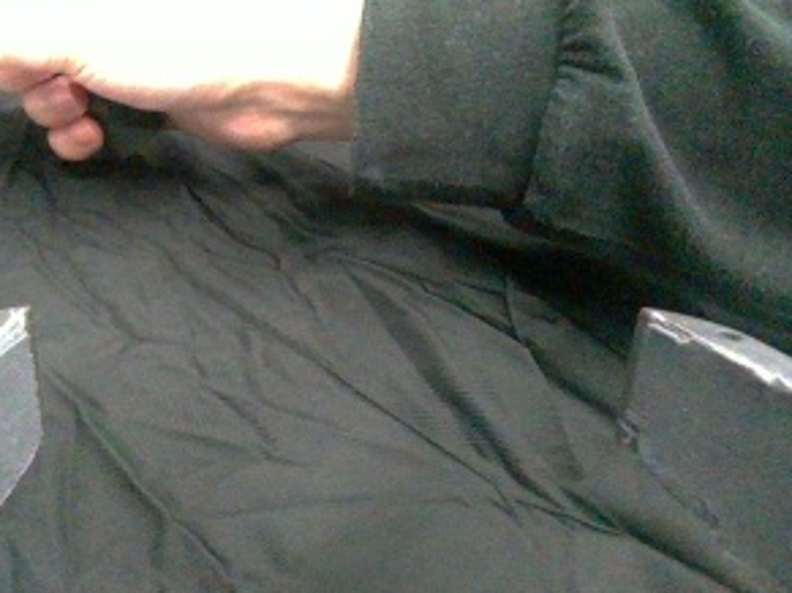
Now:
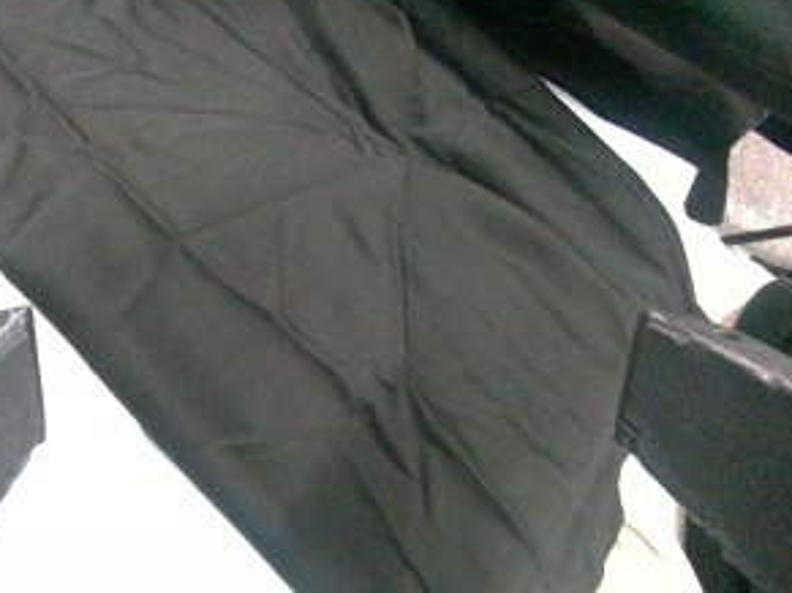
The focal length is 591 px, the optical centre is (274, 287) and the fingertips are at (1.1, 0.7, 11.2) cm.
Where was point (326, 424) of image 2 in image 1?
out of view
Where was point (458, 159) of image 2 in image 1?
[633, 522]
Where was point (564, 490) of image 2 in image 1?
out of view
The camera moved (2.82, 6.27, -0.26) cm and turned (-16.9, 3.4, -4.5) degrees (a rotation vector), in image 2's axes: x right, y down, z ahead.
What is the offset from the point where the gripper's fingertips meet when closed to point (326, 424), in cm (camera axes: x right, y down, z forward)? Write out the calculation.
In image 1: out of view, so can't triangulate
Depth ≈ 12.8 cm
Right of the camera = (x - centre x) × depth / focal length = (326 - 274) × 12.8 / 591 = 1.1 cm
Down from the camera = (y - centre y) × depth / focal length = (424 - 287) × 12.8 / 591 = 3.0 cm
Offset = (right, down, depth) - fingertips = (1.1, 3.0, 12.8) - (1.1, 0.7, 11.2) = (0.0, 2.3, 1.6) cm
Is that point where the fingertips would close? no
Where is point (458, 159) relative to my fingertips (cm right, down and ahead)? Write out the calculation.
In image 1: (633, 522)
Lens distortion: small
With the camera's turn undone = (633, 522) rotated by (16.9, -3.4, 4.5) degrees = (552, 355)
Disparity in y = 355 - 159 = 196 px
Pixels from centre = 355 - 287 = 68 px
Depth = (focal length × move down - pixels from centre × move ahead) / disparity = (591 × 6.27 - 68 × (-0.26)) / 196 = (3705.57 - (-17.68)) / 196 = 3723.25 / 196 = 19.0 cm
Right of the camera = (x - centre x) × depth / focal length = (458 - 274) × 19.0 / 591 = 5.9 cm
Down from the camera = (y - centre y) × depth / focal length = (159 - 287) × 19.0 / 591 = -4.1 cm
Offset = (right, down, depth) - fingertips = (5.9, -4.1, 19.0) - (1.1, 0.7, 11.2) = (4.8, -4.8, 7.8) cm
Is that point where the fingertips would close? no
